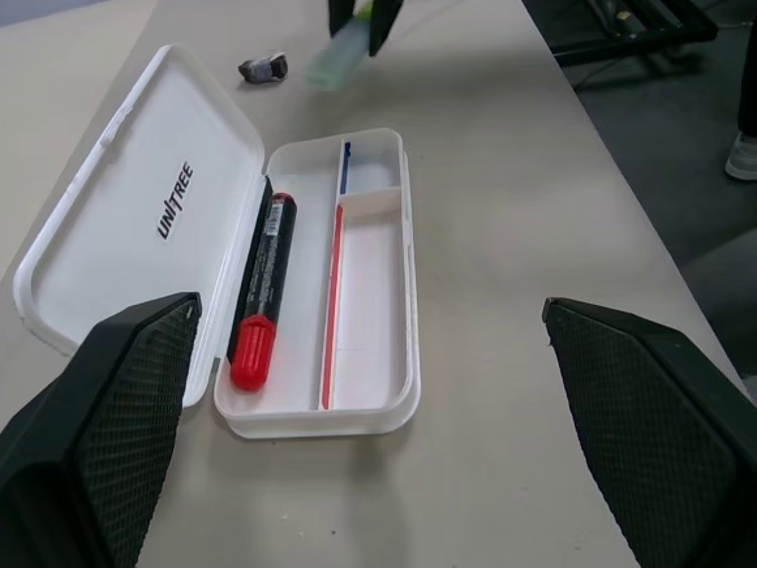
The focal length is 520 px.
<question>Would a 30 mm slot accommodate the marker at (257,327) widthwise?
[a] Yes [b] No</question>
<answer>[a] Yes</answer>
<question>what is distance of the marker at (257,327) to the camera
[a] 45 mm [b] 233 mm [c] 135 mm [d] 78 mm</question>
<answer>[b] 233 mm</answer>
